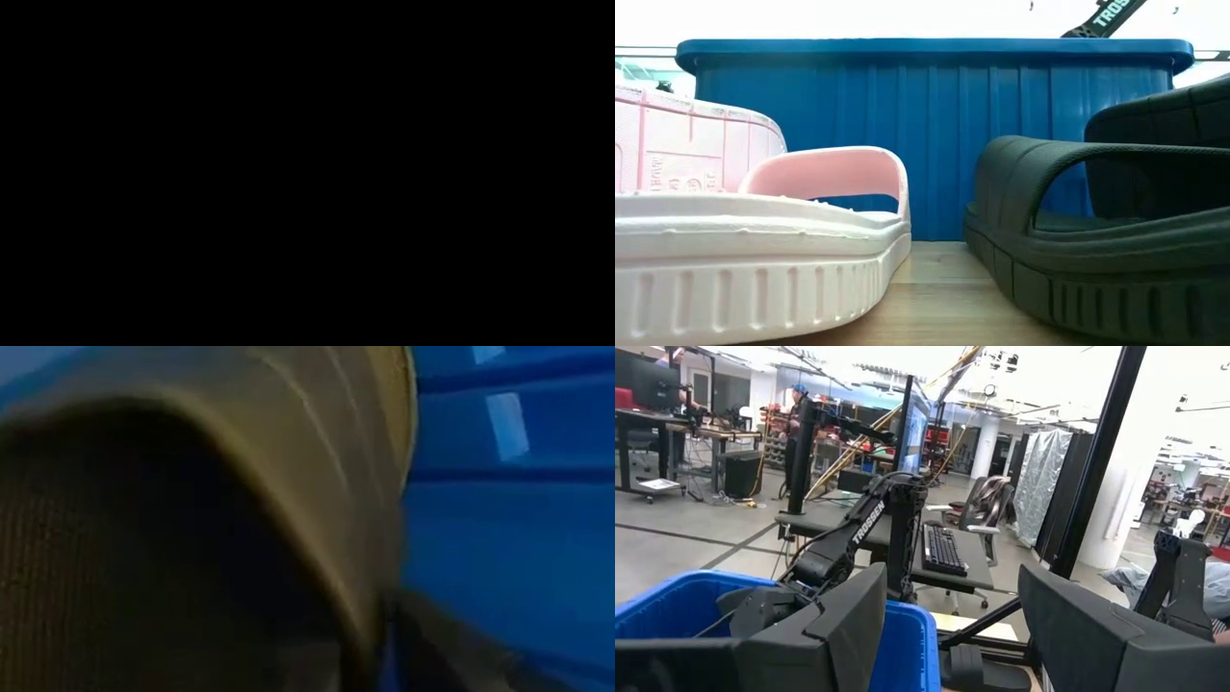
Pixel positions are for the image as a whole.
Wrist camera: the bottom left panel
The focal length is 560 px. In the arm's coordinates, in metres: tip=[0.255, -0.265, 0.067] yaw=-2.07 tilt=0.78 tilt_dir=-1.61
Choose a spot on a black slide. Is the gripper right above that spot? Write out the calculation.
Black slide: at (126, 464)
Spot straight below the gripper: (272, 583)
Offset right in the image ≈ -0.031 m
Offset up in the image ≈ 0.028 m
Image right, in the arm's axes = (cos(yaw), sin(yaw)) = (cos(-2.07), sin(-2.07)) = (-0.479, -0.878)
Image up, in the arm's axes = (-sin(yaw), cos(yaw)) = (0.878, -0.479)
Move = offset right × image right + offset up × image up = -0.031 × (-0.479, -0.878) + 0.028 × (0.878, -0.479) = (0.039, 0.014) m
Goal = tip + move = (0.255, -0.265) + (0.039, 0.014) = (0.294, -0.251) m
Distance to move = √(0.039² + 0.014²) = 0.041 m
Lined up (within 0.02 m)? 0.041 ≥ 0.02, so no
